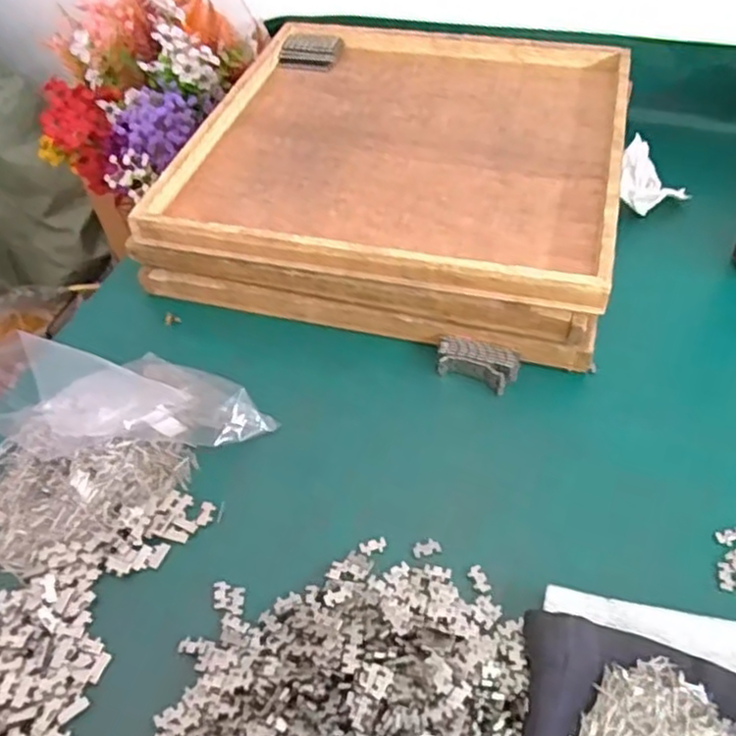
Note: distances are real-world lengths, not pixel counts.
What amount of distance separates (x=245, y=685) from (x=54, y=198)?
0.838m

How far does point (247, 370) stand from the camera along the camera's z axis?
588mm

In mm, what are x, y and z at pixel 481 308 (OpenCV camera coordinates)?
(89, -47, 549)

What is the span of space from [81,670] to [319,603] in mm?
147

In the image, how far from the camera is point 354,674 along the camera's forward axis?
396mm

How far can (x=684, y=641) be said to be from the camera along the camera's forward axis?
413 mm

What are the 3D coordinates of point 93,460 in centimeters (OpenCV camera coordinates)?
(-19.6, 6.6, 50.0)

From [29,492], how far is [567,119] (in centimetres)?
58.3

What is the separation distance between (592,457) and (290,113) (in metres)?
0.456

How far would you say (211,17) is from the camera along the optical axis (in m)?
0.815

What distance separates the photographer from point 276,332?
0.614 m

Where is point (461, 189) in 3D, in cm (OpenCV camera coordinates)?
(8.4, -15.9, 62.3)

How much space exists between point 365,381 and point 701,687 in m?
0.311

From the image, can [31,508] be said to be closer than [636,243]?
Yes

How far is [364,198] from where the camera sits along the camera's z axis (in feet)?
2.064

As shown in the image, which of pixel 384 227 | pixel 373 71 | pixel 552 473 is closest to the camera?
pixel 552 473

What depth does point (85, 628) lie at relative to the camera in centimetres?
44.0

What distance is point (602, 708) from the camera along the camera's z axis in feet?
1.264

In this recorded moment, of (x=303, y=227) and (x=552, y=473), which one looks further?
(x=303, y=227)

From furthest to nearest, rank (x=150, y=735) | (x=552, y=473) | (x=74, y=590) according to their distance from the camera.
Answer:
(x=552, y=473) > (x=74, y=590) > (x=150, y=735)

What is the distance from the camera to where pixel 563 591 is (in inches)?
16.88

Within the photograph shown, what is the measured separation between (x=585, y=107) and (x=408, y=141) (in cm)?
18.2
